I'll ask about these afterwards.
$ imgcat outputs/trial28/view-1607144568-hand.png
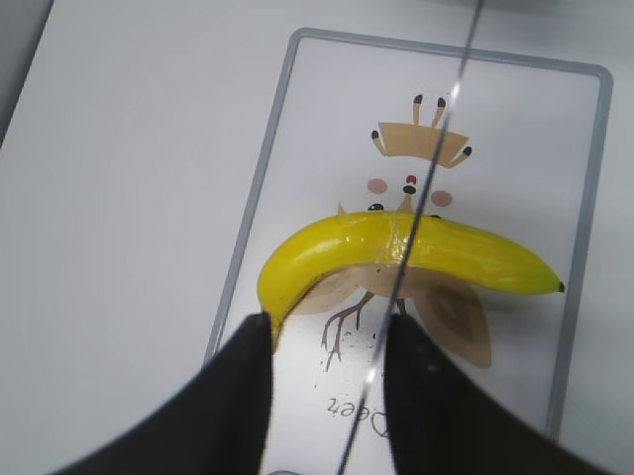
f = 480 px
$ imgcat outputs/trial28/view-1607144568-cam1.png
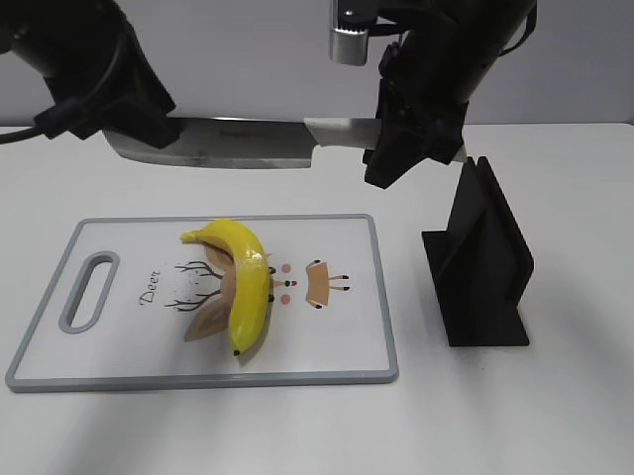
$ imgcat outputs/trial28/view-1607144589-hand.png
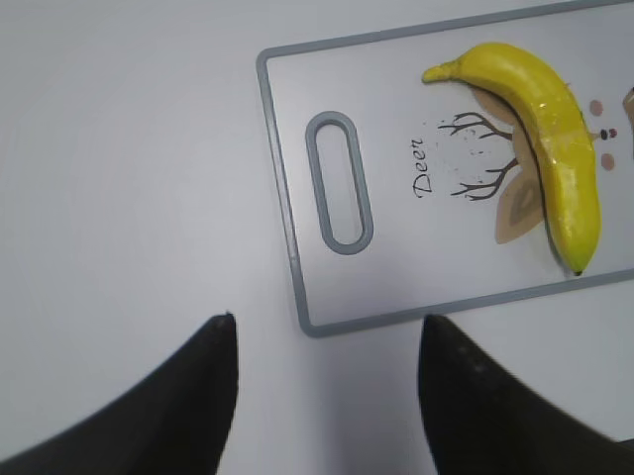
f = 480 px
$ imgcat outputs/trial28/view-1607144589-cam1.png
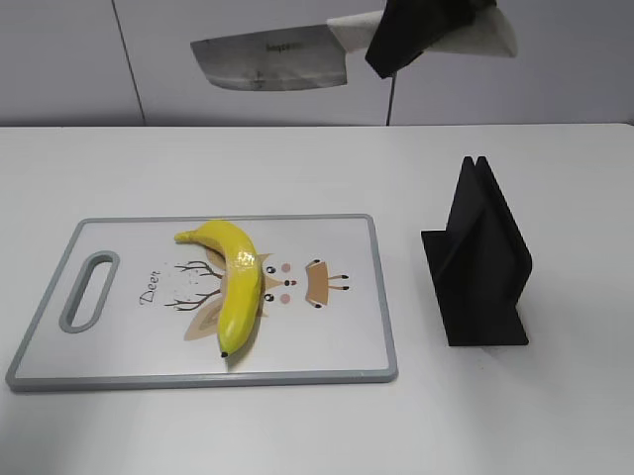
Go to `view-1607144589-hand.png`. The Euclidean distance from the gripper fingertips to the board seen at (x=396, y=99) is 12 in.
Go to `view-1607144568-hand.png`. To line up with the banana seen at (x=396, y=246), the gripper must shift right.
